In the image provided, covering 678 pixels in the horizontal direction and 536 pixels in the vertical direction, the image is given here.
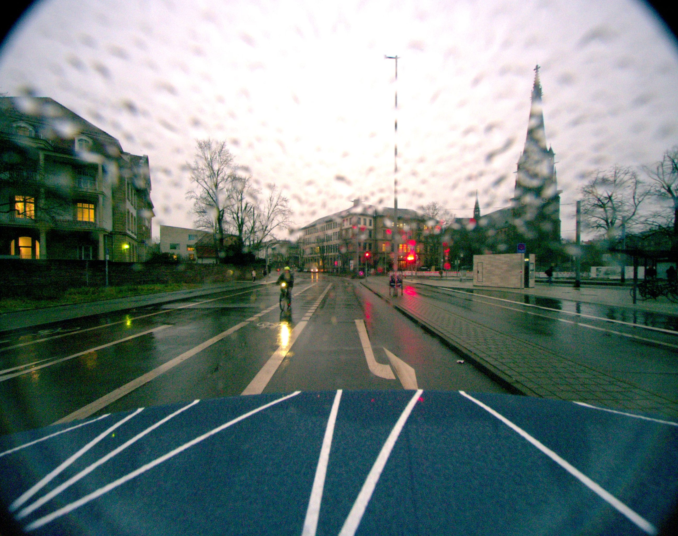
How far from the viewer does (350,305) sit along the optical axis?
11150 mm

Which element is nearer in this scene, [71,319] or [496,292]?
[71,319]

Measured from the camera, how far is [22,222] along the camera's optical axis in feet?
88.1

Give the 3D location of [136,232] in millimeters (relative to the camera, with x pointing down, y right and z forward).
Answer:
(-6309, -34053, 39713)

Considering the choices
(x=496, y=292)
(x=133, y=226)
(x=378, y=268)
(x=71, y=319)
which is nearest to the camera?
(x=71, y=319)

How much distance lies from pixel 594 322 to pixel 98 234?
45.1 meters

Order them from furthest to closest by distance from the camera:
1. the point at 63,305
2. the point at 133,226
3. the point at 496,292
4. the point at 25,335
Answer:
the point at 133,226 > the point at 496,292 > the point at 63,305 > the point at 25,335

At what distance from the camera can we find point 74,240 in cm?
2882

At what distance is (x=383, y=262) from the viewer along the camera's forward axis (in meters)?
71.3

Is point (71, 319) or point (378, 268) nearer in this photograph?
point (71, 319)

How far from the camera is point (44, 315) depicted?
29.1ft

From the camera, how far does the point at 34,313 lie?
9165 mm

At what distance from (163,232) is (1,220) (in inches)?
2105

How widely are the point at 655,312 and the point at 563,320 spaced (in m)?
4.84

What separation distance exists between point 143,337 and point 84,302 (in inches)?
338

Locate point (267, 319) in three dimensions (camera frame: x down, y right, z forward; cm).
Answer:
(171, -253, 832)

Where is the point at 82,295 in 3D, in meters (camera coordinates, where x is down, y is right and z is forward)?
(1.37, -14.41, 13.28)

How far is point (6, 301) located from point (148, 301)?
4738 millimetres

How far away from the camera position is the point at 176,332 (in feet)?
22.3

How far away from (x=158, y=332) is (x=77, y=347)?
157 centimetres

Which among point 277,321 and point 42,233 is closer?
point 277,321

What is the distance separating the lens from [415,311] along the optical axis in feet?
27.4

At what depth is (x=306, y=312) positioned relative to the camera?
942 cm
